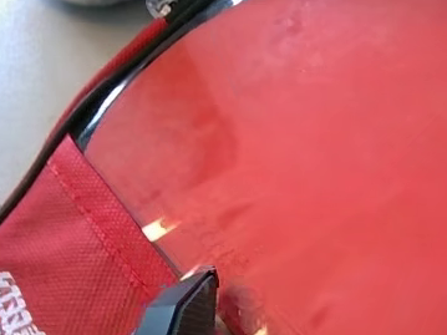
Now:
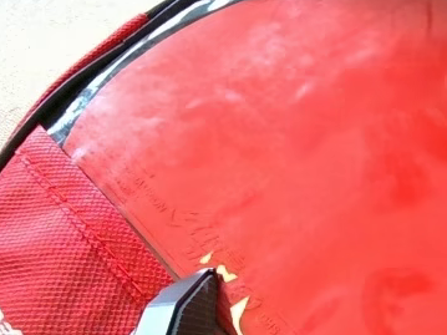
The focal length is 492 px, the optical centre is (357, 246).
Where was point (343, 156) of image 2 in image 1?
[343, 157]
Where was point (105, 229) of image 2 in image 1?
[121, 237]
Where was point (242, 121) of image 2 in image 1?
[247, 126]
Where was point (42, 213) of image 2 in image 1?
[69, 223]
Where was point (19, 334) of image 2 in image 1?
out of view
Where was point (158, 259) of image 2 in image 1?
[167, 264]
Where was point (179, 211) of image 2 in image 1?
[186, 217]
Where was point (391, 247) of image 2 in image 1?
[388, 250]
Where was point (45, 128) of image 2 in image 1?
[73, 138]
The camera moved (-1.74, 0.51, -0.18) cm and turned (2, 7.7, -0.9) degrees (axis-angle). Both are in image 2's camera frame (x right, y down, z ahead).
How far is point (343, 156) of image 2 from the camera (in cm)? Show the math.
Same point in image 1: (343, 157)
Lens distortion: small
Without the rotation = (343, 157) rotated by (-2, -7.7, 0.9) degrees = (278, 173)
Disparity in x = 278 - 343 = -65 px
Pixels from centre = 278 - 357 = -79 px
Depth = (focal length * move right - pixels from centre * move ahead) / disparity = (492 * (-1.74) - (-79) * (-0.18)) / (-65) = (-856.08 - 14.22) / (-65) = -870.3 / (-65) = 13.4 cm
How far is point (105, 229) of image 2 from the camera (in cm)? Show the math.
Same point in image 1: (121, 237)
Lens distortion: small
Without the rotation = (121, 237) rotated by (-2, -7.7, 0.9) degrees = (34, 250)
Disparity in x = 34 - 105 = -71 px
Pixels from centre = 34 - 357 = -323 px
Depth = (focal length * move right - pixels from centre * move ahead) / disparity = (492 * (-1.74) - (-323) * (-0.18)) / (-71) = (-856.08 - 58.14) / (-71) = -914.22 / (-71) = 12.9 cm
